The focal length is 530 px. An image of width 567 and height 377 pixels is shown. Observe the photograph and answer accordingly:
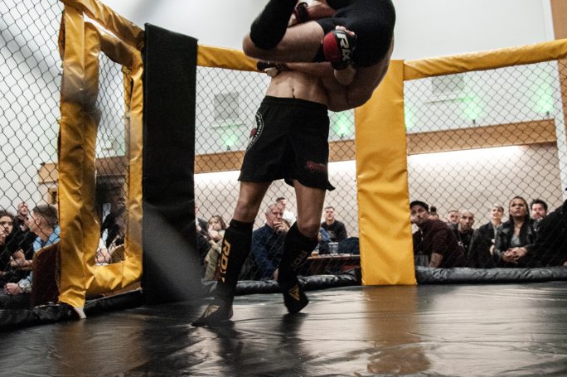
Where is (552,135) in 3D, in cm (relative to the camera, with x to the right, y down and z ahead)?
(304, -61, 602)

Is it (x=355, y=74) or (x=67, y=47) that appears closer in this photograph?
(x=355, y=74)

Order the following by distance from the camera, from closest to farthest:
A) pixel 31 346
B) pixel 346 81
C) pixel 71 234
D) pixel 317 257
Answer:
pixel 31 346
pixel 346 81
pixel 71 234
pixel 317 257

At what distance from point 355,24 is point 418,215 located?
8.62 feet

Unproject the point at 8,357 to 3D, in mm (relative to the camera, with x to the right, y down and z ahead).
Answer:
(-634, 388, 1218)

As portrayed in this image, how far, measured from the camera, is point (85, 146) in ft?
6.96

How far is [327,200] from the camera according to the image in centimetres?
674

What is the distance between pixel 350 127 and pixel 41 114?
377cm

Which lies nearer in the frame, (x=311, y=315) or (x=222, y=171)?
(x=311, y=315)

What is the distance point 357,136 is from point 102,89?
1.50 metres

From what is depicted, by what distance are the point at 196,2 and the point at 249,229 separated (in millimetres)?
6471

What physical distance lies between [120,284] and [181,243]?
0.36 m

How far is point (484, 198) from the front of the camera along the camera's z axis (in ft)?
21.3

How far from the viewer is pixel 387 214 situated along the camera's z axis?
3056 millimetres

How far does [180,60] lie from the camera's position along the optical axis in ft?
8.57

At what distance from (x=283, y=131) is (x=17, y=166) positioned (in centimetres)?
484

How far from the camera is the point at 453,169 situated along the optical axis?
21.8ft

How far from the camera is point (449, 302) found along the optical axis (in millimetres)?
2094

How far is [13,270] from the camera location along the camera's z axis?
3538 mm

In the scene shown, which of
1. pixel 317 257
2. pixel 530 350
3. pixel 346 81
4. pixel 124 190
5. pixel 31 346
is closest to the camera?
pixel 530 350

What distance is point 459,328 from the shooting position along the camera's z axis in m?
1.45

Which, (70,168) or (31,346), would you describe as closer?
(31,346)

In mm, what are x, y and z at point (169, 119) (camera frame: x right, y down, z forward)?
(-561, -339, 2547)
